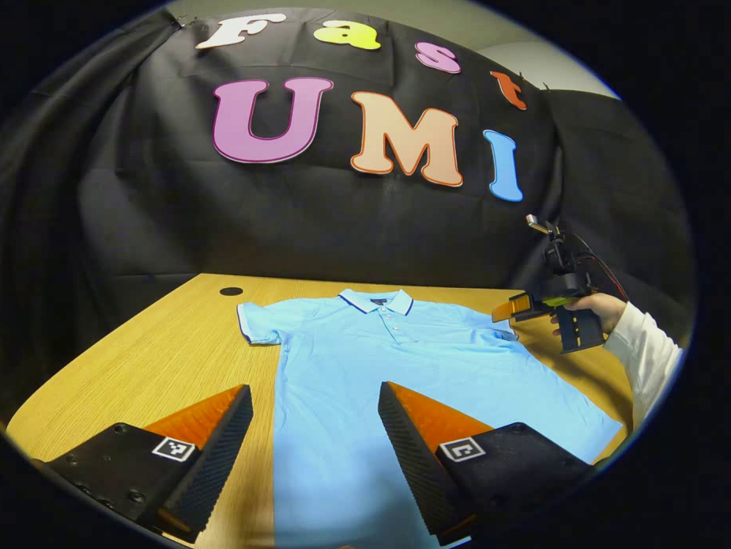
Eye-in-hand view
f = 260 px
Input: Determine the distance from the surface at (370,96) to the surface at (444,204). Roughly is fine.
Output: approx. 400 mm
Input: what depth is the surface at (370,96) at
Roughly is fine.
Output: approx. 538 mm
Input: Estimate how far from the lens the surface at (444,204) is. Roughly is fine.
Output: approx. 652 mm
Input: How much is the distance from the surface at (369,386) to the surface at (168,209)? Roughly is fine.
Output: approx. 646 mm
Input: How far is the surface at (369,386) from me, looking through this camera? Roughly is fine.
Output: approx. 261 mm
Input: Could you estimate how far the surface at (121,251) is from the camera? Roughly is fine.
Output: approx. 442 mm
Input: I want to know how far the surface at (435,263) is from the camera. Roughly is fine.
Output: approx. 693 mm
